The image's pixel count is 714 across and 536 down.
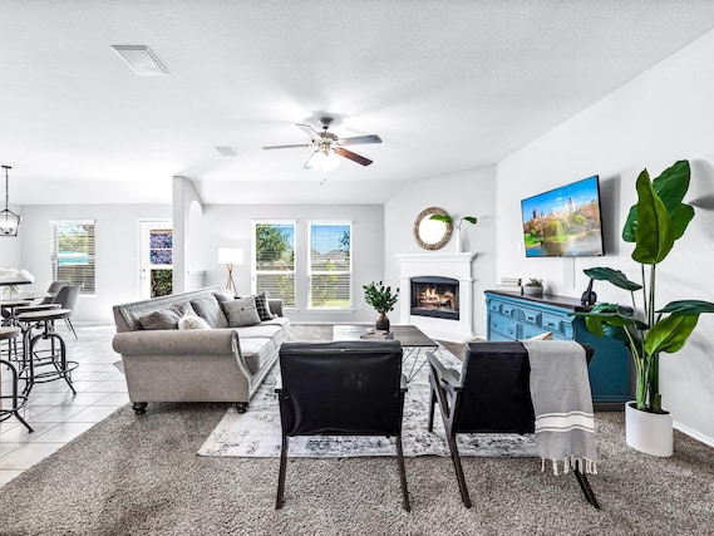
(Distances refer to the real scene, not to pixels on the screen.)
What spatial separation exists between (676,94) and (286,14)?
9.08 feet

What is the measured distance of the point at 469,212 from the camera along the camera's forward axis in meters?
6.00

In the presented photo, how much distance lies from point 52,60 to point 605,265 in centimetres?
478

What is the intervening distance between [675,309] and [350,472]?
2.14m

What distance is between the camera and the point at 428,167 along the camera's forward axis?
591 cm

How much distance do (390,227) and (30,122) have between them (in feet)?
17.1

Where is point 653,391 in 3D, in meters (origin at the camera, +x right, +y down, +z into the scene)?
(1.93, 0.81, 2.60)

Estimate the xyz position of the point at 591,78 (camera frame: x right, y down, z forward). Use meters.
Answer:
(1.86, -1.51, 3.15)

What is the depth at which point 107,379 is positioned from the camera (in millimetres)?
3916

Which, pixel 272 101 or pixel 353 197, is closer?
pixel 272 101

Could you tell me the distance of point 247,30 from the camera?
7.89 feet

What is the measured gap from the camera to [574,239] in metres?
3.85

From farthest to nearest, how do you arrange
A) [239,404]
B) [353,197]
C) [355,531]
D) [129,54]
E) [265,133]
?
1. [353,197]
2. [265,133]
3. [239,404]
4. [129,54]
5. [355,531]

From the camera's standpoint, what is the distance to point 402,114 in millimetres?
3829

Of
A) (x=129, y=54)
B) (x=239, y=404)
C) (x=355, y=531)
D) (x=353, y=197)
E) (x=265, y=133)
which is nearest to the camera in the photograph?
(x=355, y=531)

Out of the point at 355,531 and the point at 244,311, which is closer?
the point at 355,531

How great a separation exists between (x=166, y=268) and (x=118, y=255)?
94 centimetres

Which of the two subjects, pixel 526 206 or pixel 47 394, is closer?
pixel 47 394

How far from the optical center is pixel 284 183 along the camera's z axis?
268 inches

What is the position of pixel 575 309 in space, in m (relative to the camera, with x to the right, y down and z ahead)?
(1.78, 0.34, 3.22)

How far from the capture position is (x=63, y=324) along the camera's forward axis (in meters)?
7.20

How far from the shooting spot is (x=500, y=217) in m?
5.71

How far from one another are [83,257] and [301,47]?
23.6 ft
